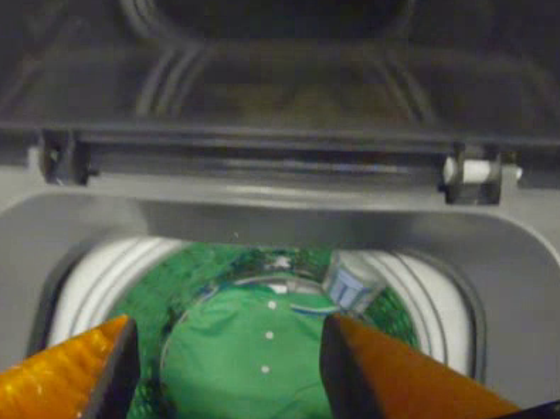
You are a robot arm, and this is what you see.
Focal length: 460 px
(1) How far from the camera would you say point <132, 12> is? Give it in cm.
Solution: Approx. 15.3 centimeters.
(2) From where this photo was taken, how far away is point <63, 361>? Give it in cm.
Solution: Approx. 11.8 centimeters.
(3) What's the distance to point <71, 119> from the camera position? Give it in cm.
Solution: Approx. 21.5 centimeters.
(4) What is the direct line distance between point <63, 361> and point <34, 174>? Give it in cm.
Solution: Approx. 15.2 centimeters.
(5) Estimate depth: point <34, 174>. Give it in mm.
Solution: Approx. 229 millimeters.
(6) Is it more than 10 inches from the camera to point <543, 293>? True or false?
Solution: False.
